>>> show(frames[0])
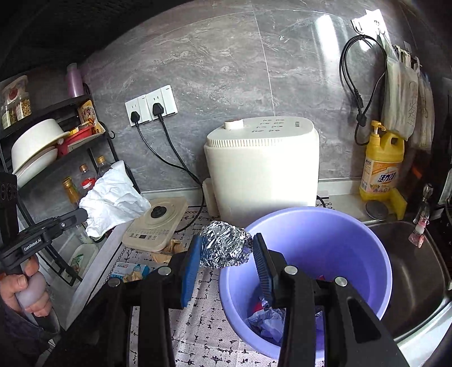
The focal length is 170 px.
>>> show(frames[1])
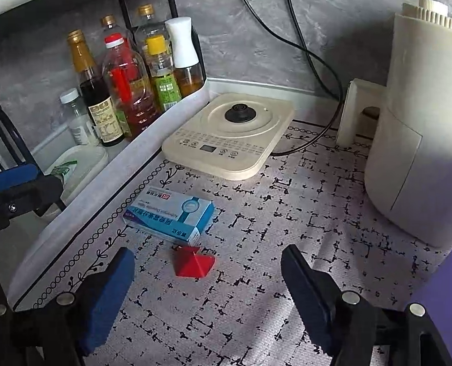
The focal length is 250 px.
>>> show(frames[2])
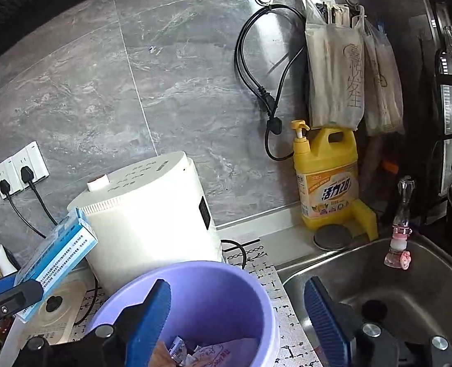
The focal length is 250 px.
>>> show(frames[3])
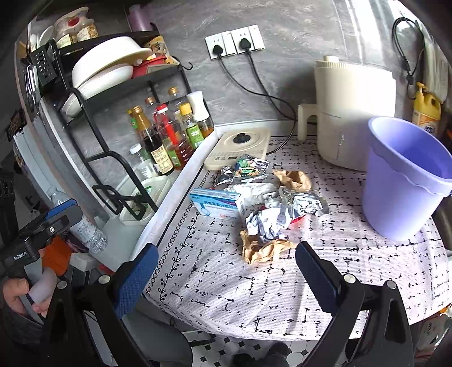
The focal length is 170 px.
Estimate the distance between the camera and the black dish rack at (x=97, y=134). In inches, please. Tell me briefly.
Close to 10.0 in.
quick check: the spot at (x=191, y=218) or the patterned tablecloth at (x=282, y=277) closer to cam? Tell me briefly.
Going with the patterned tablecloth at (x=282, y=277).
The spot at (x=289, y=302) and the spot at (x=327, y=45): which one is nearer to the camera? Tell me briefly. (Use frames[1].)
It's the spot at (x=289, y=302).
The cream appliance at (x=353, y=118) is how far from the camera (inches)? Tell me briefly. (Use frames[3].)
10.3 in.
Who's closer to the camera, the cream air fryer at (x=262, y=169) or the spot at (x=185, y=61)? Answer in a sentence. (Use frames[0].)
It looks like the cream air fryer at (x=262, y=169) is nearer.
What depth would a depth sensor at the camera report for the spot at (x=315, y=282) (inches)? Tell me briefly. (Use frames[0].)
2.7 in, roughly.
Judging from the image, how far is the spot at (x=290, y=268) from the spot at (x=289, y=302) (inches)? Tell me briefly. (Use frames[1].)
They're about 6.2 in apart.
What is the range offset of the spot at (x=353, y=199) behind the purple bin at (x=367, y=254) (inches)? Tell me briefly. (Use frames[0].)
11.0 in, approximately.
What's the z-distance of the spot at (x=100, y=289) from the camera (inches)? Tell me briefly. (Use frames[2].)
The depth is 21.0 in.
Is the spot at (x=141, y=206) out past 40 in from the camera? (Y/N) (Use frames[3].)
N
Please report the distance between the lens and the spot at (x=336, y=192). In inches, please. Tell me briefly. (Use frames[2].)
Its depth is about 19.6 in.
